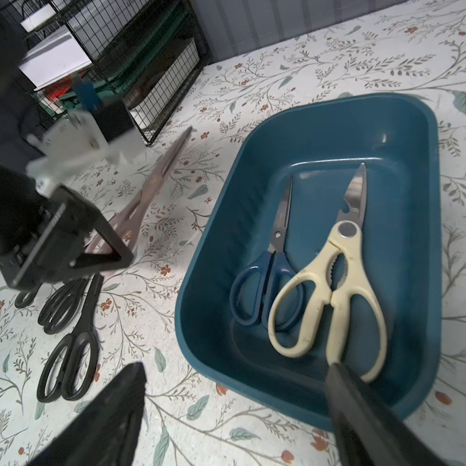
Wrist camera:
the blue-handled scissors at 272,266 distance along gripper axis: 14.9 centimetres
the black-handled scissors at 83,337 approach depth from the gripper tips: 15.9 centimetres
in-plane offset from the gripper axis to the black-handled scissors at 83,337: 18.6 centimetres to the left, 15.8 centimetres down
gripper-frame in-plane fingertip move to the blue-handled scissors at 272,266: 3.0 centimetres to the right, 5.6 centimetres down
